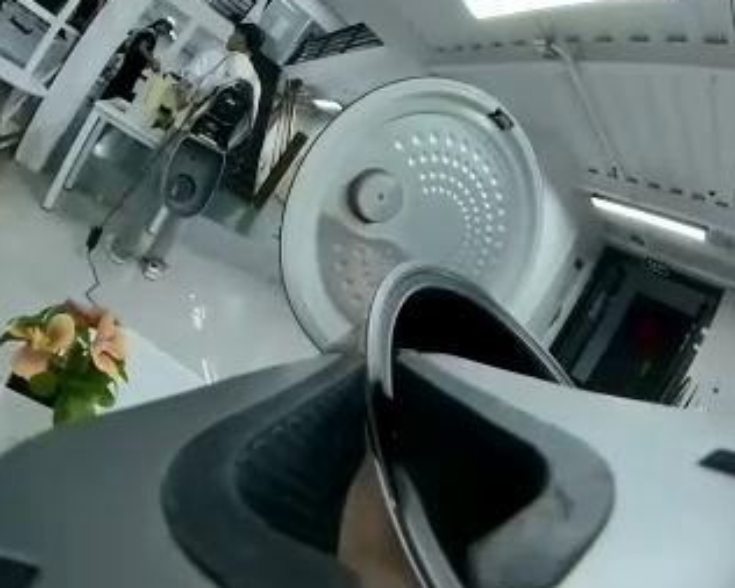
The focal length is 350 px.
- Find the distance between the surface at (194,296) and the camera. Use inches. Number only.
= 85.8
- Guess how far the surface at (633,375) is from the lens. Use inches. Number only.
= 181.3
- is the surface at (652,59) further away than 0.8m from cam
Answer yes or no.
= yes
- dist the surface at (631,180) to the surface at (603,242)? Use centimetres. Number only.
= 176.6
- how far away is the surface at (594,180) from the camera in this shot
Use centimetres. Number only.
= 338.7
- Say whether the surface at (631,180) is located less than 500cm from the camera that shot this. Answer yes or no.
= yes
